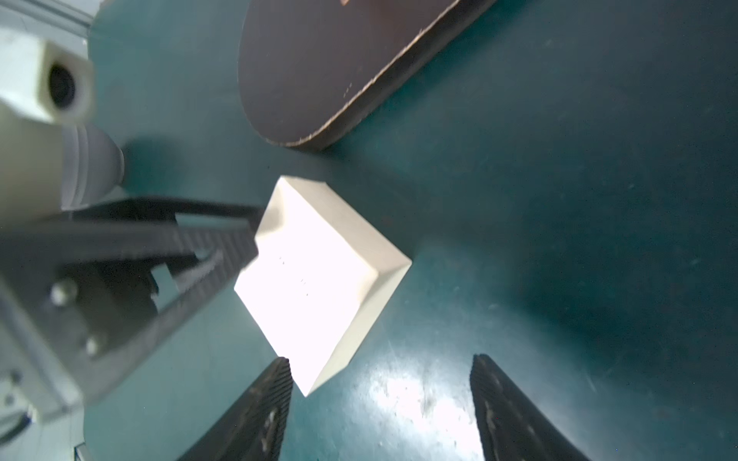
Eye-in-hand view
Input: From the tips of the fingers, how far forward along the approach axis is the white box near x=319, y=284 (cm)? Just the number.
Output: 4.3
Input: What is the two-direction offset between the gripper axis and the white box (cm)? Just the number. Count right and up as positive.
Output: [-2.9, 0.4]
